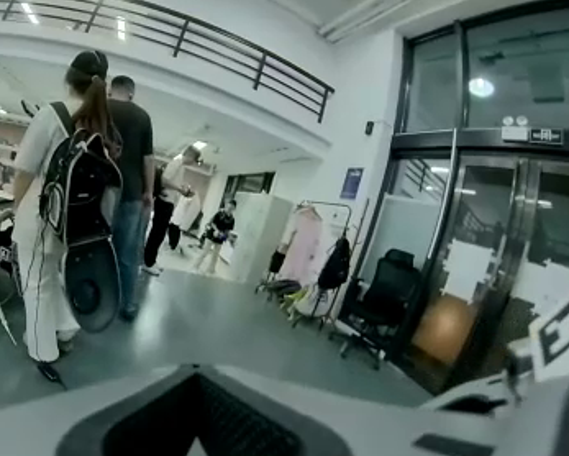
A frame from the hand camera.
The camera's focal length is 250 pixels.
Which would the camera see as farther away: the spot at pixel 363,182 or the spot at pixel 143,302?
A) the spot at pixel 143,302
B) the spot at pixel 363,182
B
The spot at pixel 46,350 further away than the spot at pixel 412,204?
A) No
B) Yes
A
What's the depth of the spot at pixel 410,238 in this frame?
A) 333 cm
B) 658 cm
A
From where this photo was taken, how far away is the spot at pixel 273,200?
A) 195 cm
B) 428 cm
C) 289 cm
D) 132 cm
B
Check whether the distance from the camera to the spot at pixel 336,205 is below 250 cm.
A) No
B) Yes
A
